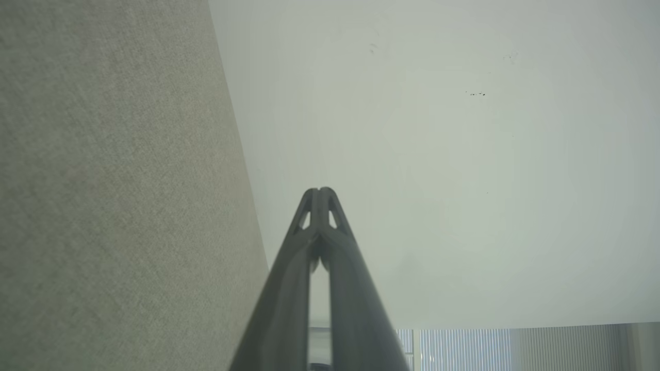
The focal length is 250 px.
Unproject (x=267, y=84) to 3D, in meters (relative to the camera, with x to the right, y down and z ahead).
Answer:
(-0.137, -0.206, 0.574)

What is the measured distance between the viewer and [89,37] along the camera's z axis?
0.14 metres

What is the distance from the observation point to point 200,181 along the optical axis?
0.27 meters

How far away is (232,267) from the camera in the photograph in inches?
13.83

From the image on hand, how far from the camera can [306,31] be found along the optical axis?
20.26 inches

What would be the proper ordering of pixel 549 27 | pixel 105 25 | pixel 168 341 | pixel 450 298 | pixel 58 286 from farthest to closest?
pixel 450 298
pixel 549 27
pixel 168 341
pixel 105 25
pixel 58 286

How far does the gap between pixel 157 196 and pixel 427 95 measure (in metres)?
0.57

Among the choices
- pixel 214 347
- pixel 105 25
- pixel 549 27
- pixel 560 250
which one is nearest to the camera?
pixel 105 25

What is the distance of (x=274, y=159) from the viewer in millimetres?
688

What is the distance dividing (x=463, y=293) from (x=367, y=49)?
98.9 centimetres

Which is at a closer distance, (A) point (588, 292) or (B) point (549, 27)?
(B) point (549, 27)

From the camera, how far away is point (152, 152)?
19.8 cm

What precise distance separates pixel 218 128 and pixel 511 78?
619 mm

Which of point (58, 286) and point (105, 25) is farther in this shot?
point (105, 25)

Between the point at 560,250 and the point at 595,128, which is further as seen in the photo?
the point at 560,250

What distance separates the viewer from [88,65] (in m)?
0.14

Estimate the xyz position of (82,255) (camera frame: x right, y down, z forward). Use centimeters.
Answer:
(-14.2, 4.7, 14.0)

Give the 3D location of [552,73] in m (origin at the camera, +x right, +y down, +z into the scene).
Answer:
(0.501, -0.227, 0.541)

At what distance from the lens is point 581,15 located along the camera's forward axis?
47.3cm

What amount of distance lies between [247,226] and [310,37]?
1.296ft

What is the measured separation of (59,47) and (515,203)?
956 mm

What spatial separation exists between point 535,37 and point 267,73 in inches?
22.53

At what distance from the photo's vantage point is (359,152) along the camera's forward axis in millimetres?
675
